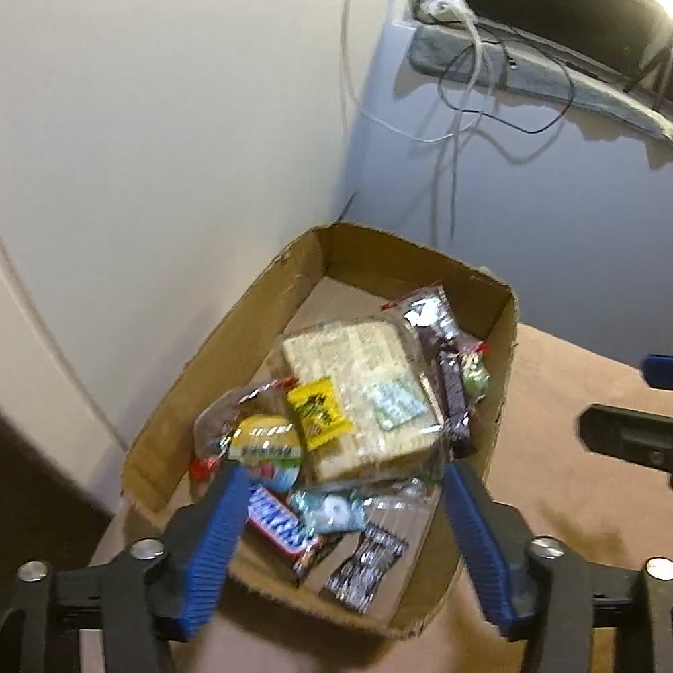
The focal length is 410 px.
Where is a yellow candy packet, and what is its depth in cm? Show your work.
Location: (318, 416)
Endpoints: (299, 421), (338, 403)
Span in pixels = sqrt((338 - 299)^2 + (421 - 403)^2) = 43 px
Real span ≈ 2.5 cm
Distance from the camera = focal length * real span / span in pixels = 410 * 2.5 / 43 = 23.8 cm
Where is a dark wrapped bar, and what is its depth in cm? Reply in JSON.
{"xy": [365, 566], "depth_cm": 20.9}
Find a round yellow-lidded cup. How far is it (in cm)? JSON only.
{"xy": [265, 444], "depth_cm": 22.2}
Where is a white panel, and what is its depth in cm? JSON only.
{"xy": [119, 115], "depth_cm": 14.1}
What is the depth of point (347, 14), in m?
0.34
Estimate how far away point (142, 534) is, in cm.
21.2
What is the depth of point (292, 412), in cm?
24.0
